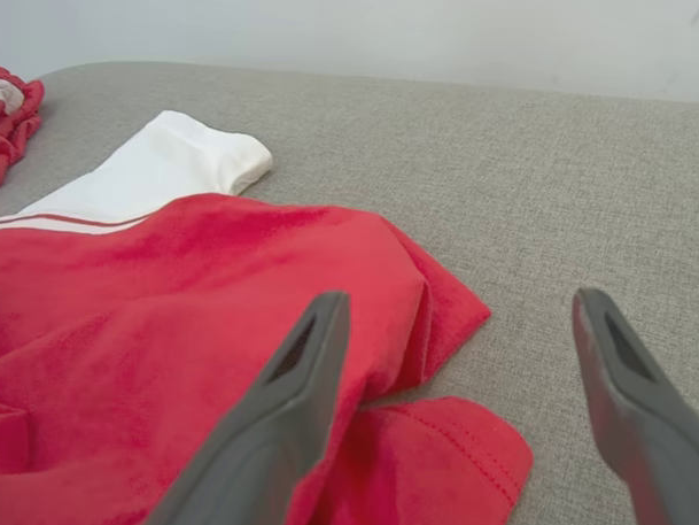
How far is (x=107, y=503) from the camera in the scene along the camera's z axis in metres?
0.192

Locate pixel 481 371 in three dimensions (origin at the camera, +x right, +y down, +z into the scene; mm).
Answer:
(48, 41, 204)

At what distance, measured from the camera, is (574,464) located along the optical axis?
0.171 meters

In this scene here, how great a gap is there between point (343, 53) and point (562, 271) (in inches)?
17.14

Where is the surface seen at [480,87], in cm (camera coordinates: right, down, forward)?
(8.9, -12.1, 37.5)

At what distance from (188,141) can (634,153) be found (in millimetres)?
256

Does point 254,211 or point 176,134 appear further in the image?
point 176,134

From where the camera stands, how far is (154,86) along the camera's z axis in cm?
47.7

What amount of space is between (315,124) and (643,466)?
0.322 m

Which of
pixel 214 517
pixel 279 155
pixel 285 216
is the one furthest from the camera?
pixel 279 155

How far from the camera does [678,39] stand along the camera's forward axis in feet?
1.309

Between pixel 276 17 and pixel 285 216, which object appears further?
pixel 276 17

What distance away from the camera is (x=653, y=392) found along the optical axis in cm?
7.9

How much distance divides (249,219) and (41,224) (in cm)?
12.7

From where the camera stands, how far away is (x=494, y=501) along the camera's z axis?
0.511 ft

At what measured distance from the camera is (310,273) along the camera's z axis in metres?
0.214

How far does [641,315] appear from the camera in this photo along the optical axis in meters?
0.199
